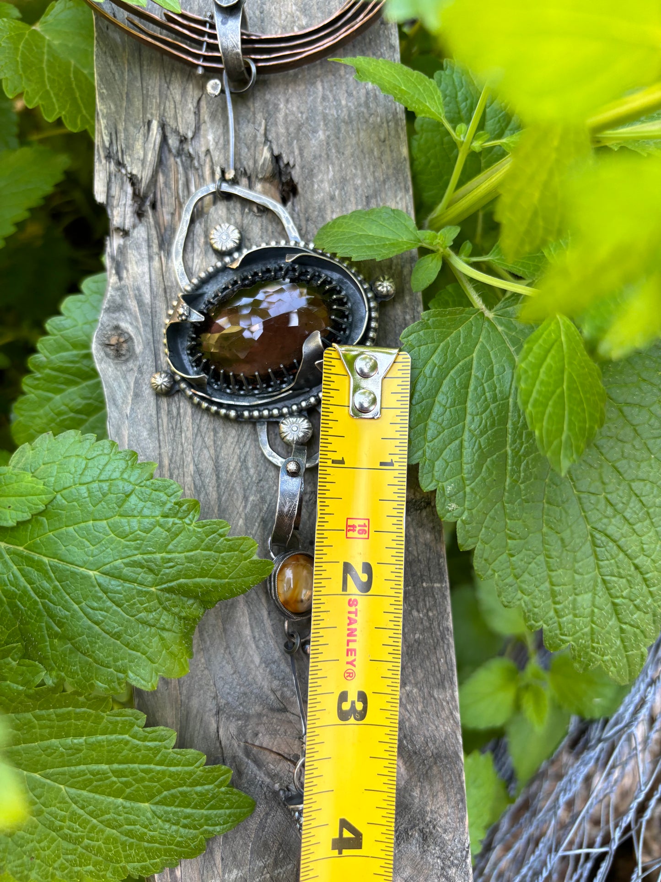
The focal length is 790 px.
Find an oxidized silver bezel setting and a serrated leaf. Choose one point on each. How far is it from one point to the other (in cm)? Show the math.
Oxidized silver bezel setting: pixel (274, 395), depth ≈ 17.8 cm
Serrated leaf: pixel (463, 403), depth ≈ 17.2 cm
Difference across the image ≈ 4.2 cm
Depth difference = 17.8 - 17.2 = 0.6 cm
Straight-line distance = sqrt(difference across the image^2 + depth difference^2) = sqrt(4.2^2 + 0.6^2) = 4.2 cm
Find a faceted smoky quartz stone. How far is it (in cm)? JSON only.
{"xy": [264, 326], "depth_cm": 17.6}
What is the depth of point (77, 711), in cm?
16.7
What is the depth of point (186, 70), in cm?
19.0
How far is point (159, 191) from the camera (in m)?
0.187
